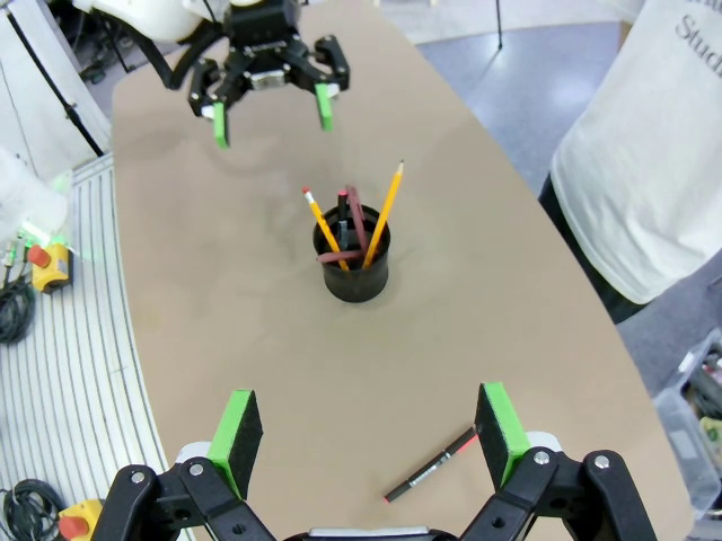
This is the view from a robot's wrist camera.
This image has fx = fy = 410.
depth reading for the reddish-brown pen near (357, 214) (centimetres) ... 44.2
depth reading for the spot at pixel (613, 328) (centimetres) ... 47.7
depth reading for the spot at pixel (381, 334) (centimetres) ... 49.1
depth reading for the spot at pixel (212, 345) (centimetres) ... 49.2
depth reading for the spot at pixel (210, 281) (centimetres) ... 52.7
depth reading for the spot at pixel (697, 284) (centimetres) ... 147.2
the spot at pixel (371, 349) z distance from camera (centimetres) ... 48.4
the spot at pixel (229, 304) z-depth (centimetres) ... 51.3
